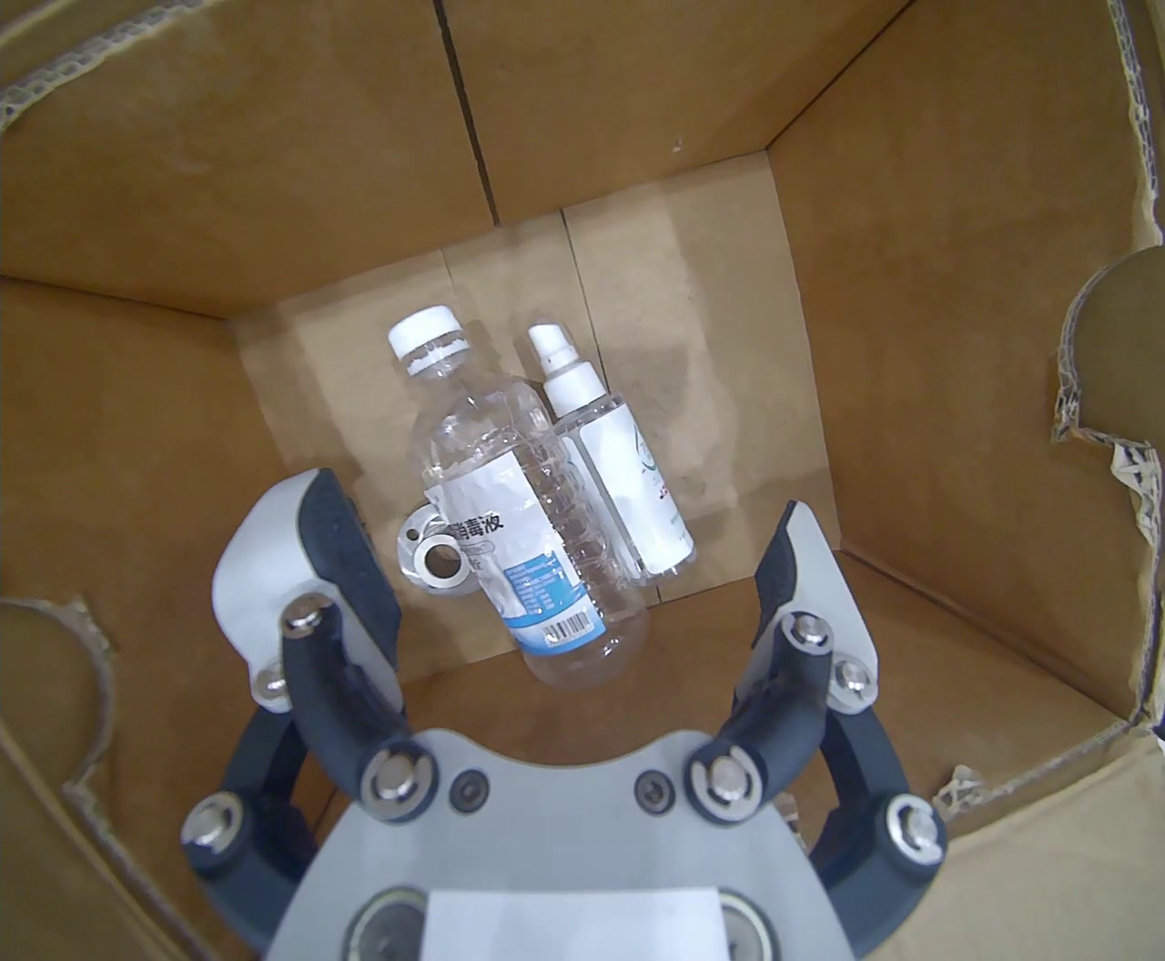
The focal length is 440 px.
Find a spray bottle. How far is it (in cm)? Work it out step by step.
Position in the image: (628, 475)
Opposite edges: (542, 324), (673, 572)
Size in pixels = √((673 − 542)² + (572 − 324)²) = 280 px
Physical size ≈ 13.6 cm
Distance from the camera = focal length × physical size ÷ size in pixels = 440 × 13.6 ÷ 280 = 21.4 cm
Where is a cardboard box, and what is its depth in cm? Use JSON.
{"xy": [911, 365], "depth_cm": 16.8}
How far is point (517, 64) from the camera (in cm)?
11.3
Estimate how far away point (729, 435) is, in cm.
24.4
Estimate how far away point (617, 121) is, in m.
0.15
